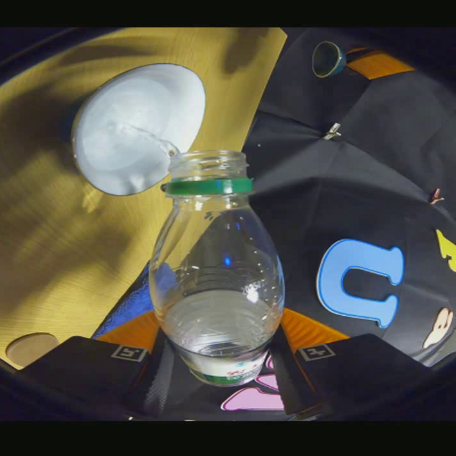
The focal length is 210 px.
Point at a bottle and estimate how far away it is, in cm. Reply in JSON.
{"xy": [215, 271], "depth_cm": 8.4}
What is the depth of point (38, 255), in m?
0.109
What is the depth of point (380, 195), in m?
0.635
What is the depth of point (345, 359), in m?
0.064
